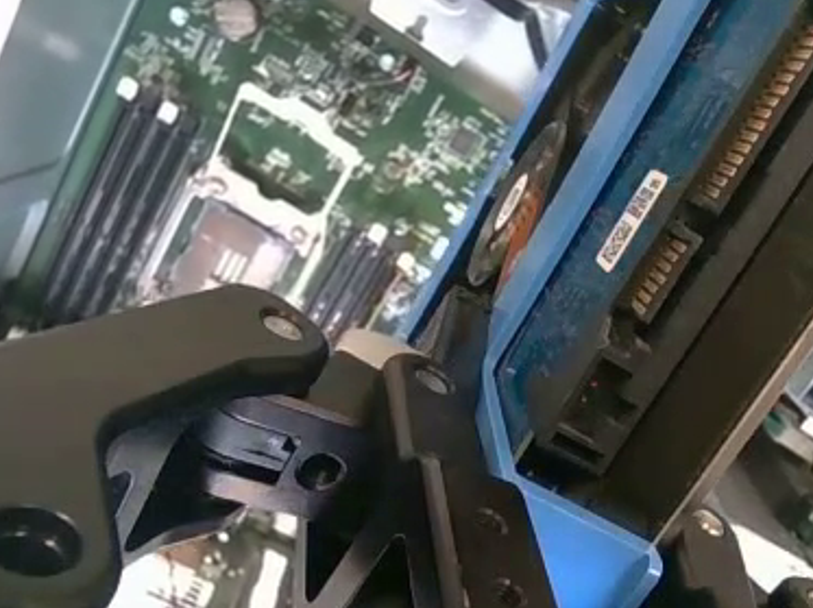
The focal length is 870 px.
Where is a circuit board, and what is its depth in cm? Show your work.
Pixel: (426, 140)
Opposite edges: (253, 180), (352, 18)
Size in the image = √((352 − 253)² + (180 − 18)²) = 190 px
True size ≈ 9.7 cm
Distance from the camera = focal length × true size ÷ size in the image = 870 × 9.7 ÷ 190 = 44.4 cm
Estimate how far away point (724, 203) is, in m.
0.112
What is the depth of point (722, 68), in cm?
12.1
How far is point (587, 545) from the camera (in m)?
0.114
